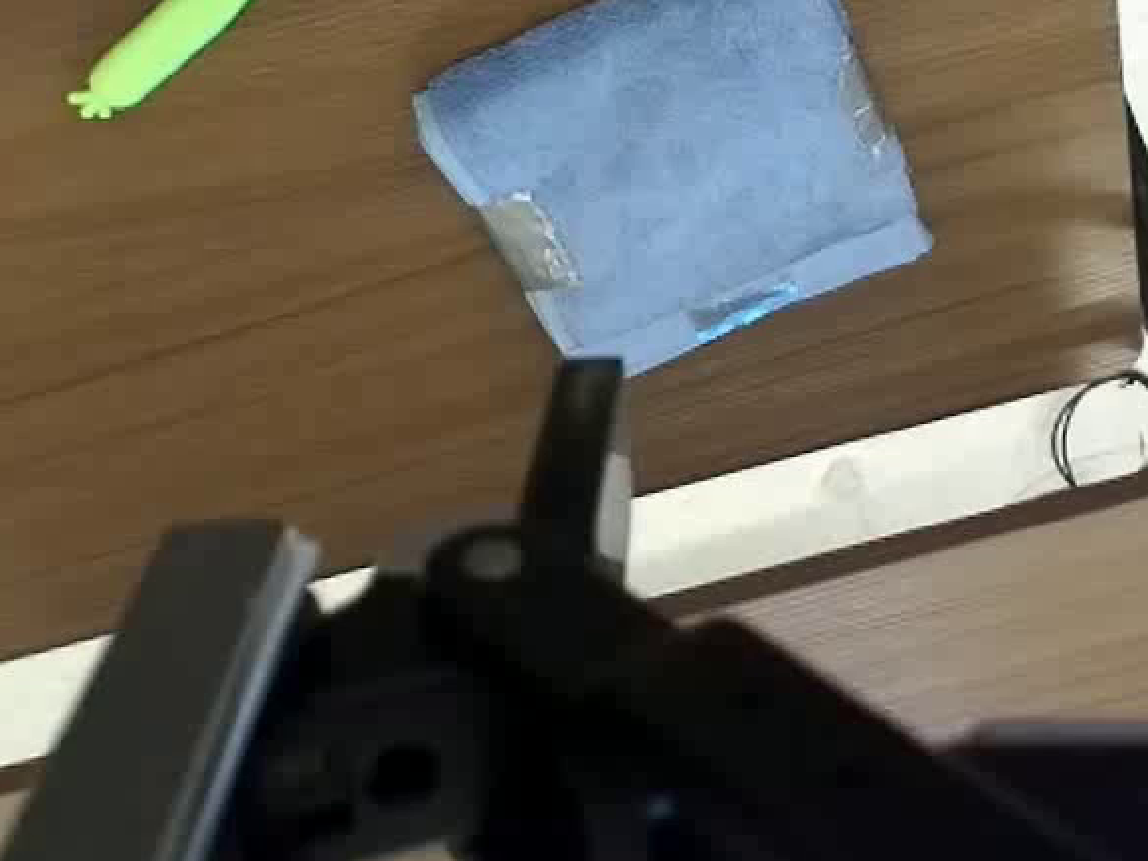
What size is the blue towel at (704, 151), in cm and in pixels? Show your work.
Physical span ≈ 16.6 cm
Edges: (493, 240), (865, 84)
Span in pixels = sqrt((865 - 493)^2 + (240 - 84)^2) = 403 px
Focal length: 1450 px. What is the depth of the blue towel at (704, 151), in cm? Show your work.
Distance = focal length * physical span / span in pixels = 1450 * 16.6 / 403 = 59.7 cm
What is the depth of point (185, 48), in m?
0.549
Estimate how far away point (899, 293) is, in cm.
68.0
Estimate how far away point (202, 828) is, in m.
0.084
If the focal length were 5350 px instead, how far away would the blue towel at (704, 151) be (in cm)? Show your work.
Distance = focal length * physical span / span in pixels = 5350 * 16.6 / 403 = 220.4 cm
